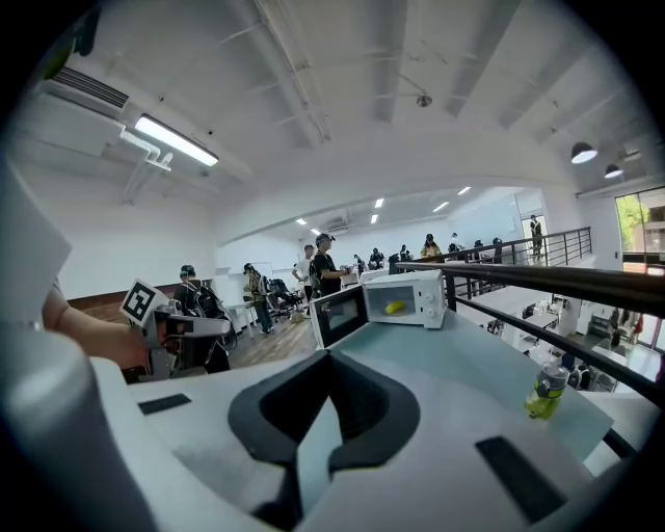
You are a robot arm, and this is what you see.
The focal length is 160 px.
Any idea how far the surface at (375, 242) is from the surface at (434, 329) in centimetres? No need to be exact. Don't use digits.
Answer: five hundred nine centimetres
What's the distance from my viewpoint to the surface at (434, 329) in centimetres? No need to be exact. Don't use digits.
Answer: sixty-four centimetres
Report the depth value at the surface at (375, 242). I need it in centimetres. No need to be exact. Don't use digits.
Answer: five hundred forty-six centimetres
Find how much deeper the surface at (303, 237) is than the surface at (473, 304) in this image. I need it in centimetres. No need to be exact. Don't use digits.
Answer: four hundred seventy-six centimetres
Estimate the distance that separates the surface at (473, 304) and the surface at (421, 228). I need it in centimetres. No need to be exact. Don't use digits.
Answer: five hundred thirty-eight centimetres
